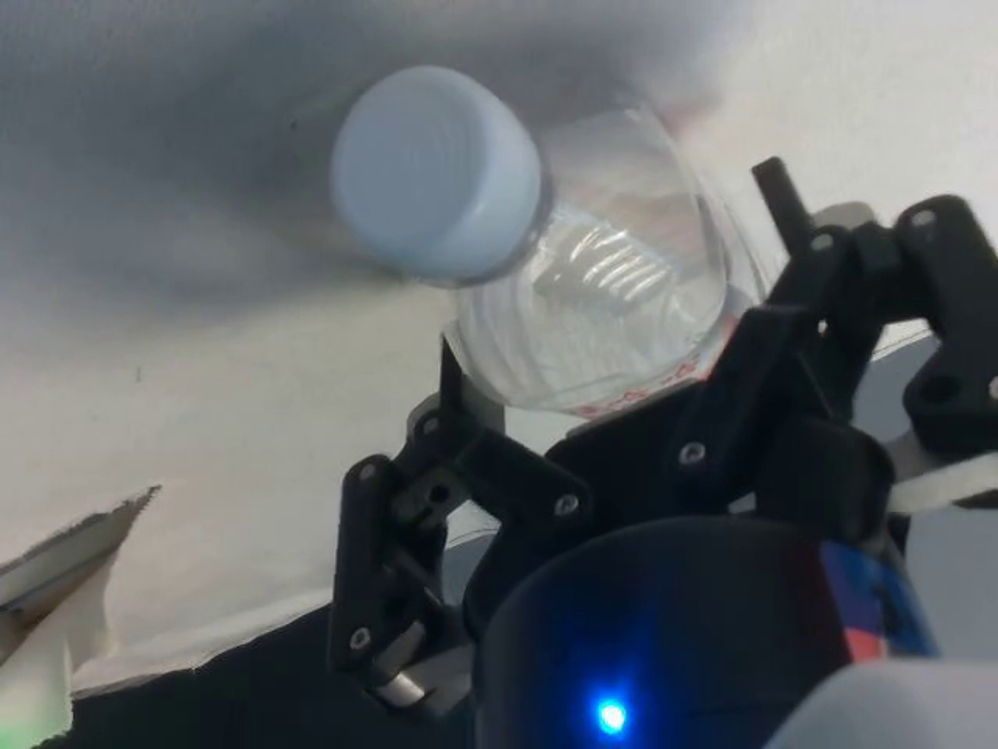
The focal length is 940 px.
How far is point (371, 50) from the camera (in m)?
0.170
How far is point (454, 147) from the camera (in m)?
0.144
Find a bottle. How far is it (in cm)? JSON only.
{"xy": [601, 276], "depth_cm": 19.5}
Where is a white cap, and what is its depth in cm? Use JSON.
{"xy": [434, 159], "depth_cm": 14.5}
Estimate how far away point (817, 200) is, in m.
0.322
